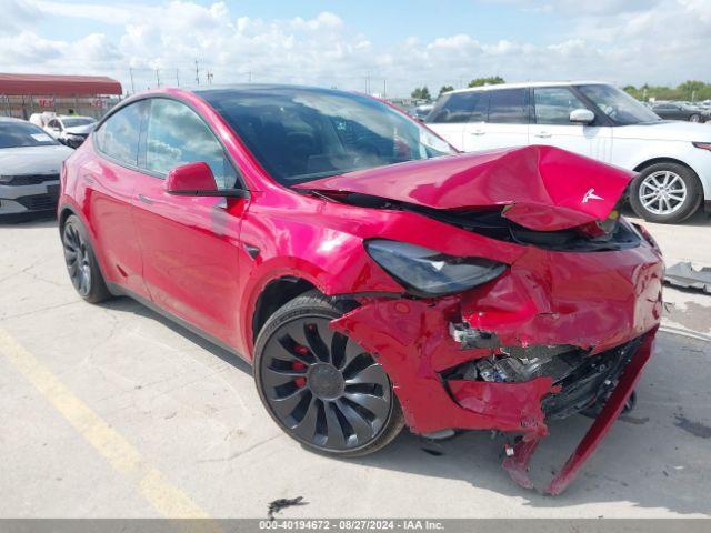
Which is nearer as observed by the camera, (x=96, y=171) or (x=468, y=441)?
(x=468, y=441)

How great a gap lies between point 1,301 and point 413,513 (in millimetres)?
4222

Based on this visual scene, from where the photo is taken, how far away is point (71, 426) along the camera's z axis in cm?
291

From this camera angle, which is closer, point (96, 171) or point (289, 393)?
point (289, 393)

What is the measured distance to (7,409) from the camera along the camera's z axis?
3105mm

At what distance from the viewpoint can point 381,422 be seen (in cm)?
238

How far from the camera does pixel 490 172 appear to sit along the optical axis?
7.51ft

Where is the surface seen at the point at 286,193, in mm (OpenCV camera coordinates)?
(-320, -335, 2625)

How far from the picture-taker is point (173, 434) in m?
2.81

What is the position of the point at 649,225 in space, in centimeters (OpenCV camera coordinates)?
(363, -50, 704)

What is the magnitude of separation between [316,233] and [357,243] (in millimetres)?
234

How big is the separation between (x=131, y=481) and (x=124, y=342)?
5.18 ft

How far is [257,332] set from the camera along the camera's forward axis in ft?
9.11

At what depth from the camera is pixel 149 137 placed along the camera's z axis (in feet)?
12.0

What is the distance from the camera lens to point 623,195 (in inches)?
93.2

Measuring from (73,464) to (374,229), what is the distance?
1775 mm

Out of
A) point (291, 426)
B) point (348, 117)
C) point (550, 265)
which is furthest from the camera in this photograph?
point (348, 117)

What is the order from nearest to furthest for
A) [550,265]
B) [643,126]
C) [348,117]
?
[550,265], [348,117], [643,126]

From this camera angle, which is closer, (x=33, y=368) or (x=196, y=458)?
(x=196, y=458)

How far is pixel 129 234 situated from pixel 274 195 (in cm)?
150

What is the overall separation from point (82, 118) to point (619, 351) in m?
21.9

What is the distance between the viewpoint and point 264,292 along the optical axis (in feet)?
8.74

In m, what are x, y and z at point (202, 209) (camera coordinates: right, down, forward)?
(-0.80, -0.30, 2.98)
